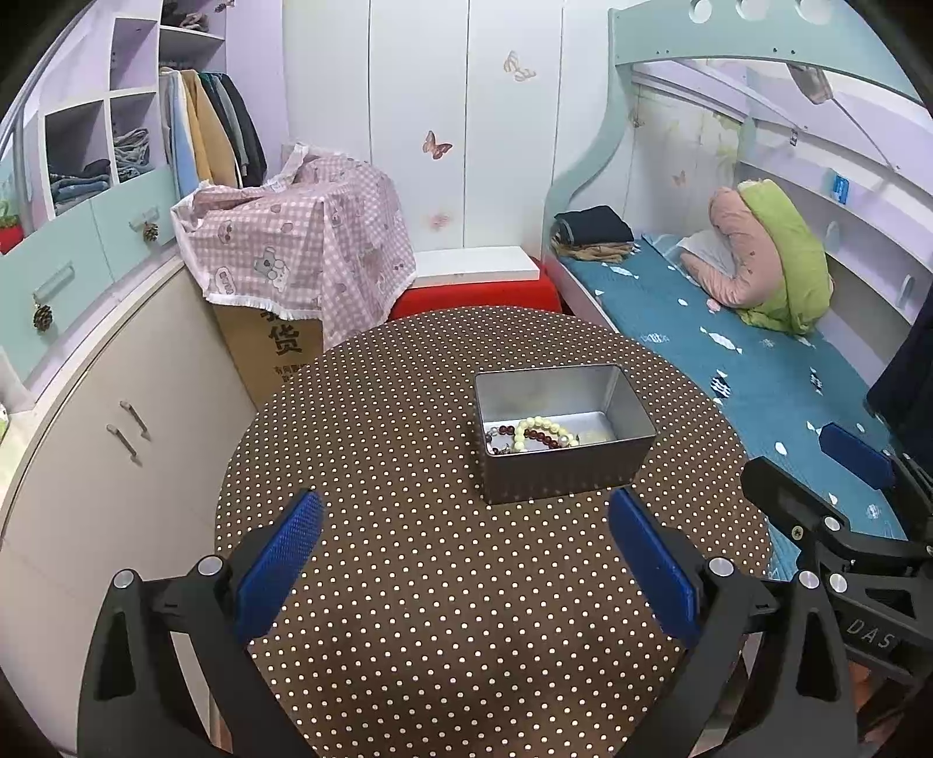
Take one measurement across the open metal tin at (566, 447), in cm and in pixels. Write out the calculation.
Physical size ~ 11.8 cm
Edges: (557, 366), (572, 494)
Size in the image = sqrt((572 - 557)**2 + (494 - 366)**2) = 129 px
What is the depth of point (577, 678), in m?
0.185
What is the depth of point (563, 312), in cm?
154.0
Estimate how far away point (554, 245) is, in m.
1.499
